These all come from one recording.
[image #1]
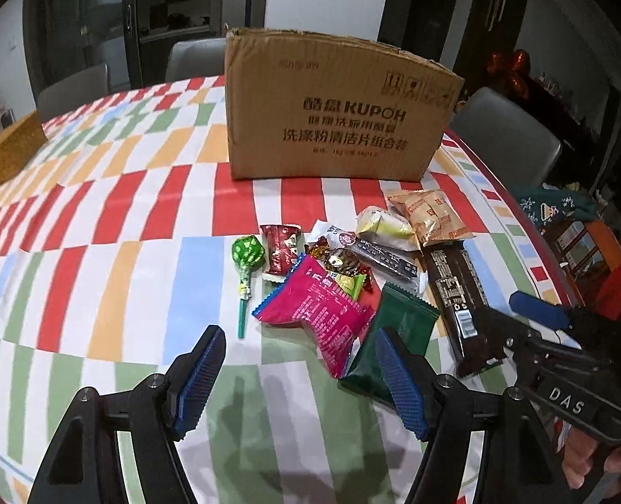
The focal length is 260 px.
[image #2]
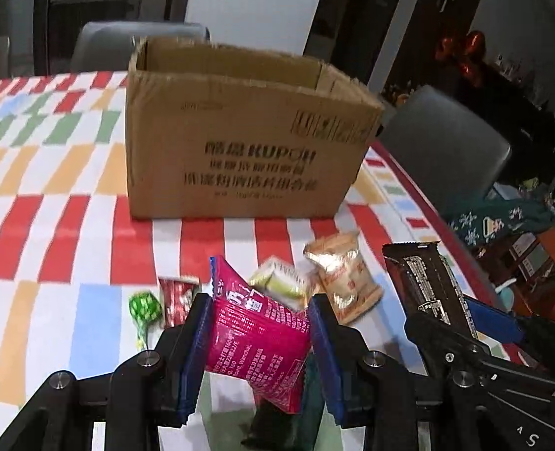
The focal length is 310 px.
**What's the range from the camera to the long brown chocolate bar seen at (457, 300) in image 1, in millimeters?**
190

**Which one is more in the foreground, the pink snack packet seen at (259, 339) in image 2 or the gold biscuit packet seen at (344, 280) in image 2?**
pink snack packet

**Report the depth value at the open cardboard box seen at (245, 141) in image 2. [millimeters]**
251

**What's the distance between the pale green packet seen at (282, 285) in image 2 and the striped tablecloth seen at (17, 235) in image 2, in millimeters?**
268

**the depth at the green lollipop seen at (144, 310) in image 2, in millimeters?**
201

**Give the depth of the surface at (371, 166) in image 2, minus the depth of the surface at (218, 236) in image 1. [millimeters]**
285

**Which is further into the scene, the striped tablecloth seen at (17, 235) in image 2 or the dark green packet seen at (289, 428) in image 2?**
striped tablecloth

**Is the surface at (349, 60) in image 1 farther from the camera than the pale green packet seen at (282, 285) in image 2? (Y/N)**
N

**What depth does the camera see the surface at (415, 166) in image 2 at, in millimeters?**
811

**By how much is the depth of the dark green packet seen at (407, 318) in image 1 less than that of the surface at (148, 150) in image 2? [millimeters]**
47

